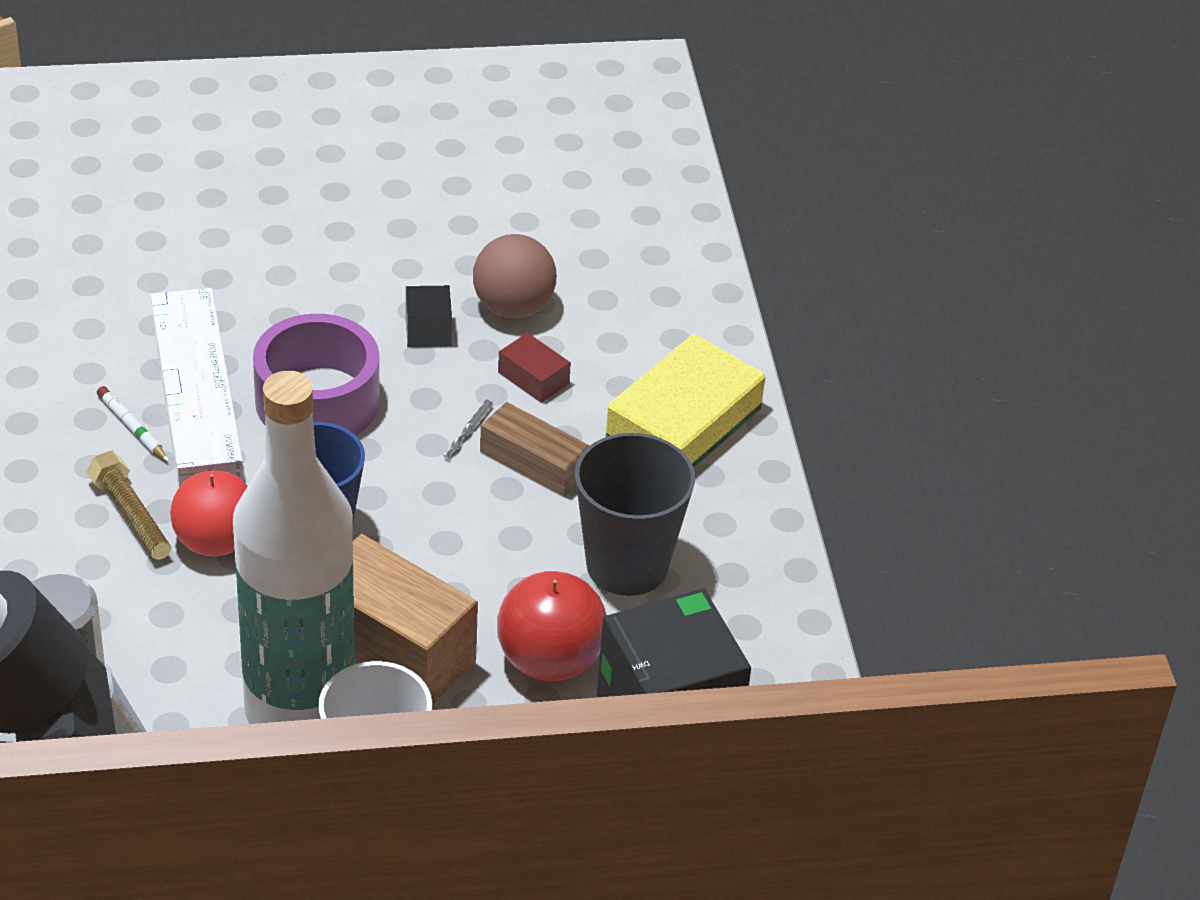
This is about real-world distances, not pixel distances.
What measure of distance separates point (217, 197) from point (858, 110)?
1.613 m

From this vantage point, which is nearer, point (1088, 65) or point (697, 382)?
point (697, 382)

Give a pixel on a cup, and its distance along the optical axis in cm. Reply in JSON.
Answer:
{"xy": [633, 490], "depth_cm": 196.4}

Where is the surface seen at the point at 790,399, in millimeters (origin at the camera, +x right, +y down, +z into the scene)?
(230, -61, 3275)

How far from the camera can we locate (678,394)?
2051 millimetres

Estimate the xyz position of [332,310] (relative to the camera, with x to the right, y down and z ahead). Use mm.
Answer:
(-213, -111, 2152)

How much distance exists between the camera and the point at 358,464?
6.369ft

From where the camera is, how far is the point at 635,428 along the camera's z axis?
2032 millimetres

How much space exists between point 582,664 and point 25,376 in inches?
20.60

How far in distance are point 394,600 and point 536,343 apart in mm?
328

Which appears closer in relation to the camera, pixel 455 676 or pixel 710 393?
pixel 455 676

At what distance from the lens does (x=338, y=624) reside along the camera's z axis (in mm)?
1770

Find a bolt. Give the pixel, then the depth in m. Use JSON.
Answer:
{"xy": [115, 482], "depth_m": 1.979}

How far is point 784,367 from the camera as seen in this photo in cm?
331.5

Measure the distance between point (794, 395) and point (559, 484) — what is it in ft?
4.261

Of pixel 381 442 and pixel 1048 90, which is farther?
pixel 1048 90

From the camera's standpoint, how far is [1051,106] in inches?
146.39

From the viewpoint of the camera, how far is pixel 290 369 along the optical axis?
6.873ft

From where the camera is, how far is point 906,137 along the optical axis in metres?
3.652
